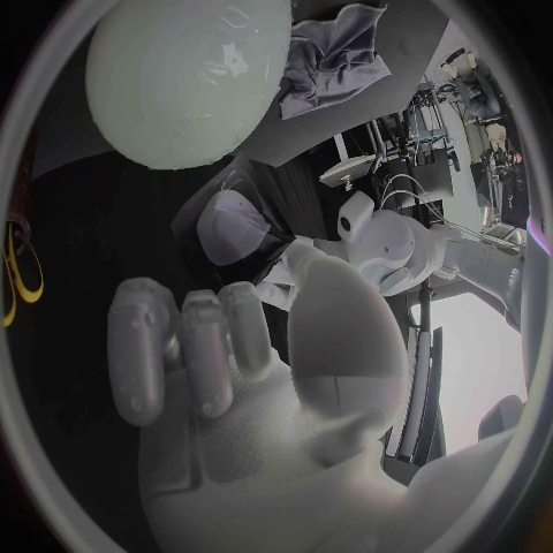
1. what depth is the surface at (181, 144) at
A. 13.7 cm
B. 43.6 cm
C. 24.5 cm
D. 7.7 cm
D
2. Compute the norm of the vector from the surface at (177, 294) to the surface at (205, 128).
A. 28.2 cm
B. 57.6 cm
B
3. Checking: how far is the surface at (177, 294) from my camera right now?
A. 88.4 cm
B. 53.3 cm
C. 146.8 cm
B
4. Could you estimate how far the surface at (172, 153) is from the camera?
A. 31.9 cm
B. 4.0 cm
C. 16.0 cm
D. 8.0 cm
D
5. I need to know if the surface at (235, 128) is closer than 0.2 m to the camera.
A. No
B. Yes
B
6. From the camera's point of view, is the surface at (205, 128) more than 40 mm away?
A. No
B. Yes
B
